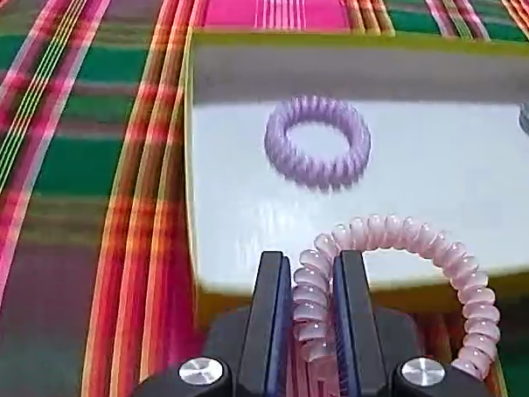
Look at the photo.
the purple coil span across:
51 millimetres
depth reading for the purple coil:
275 millimetres
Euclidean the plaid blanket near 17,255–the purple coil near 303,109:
156 millimetres
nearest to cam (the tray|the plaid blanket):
the plaid blanket
